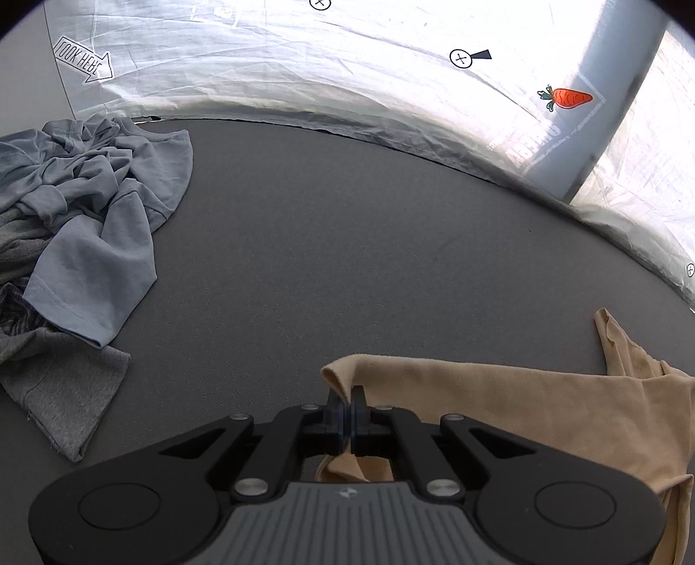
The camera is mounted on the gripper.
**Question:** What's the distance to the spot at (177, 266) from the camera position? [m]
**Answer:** 0.25 m

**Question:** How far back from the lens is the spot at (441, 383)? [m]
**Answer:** 0.19 m

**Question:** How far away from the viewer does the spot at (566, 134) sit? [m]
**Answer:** 0.30 m

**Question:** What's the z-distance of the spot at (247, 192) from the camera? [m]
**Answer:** 0.31 m

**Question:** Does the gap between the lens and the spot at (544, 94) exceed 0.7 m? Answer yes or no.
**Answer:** No

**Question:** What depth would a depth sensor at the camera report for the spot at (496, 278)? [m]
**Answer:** 0.29 m

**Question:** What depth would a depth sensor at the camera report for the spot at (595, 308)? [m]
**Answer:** 0.30 m

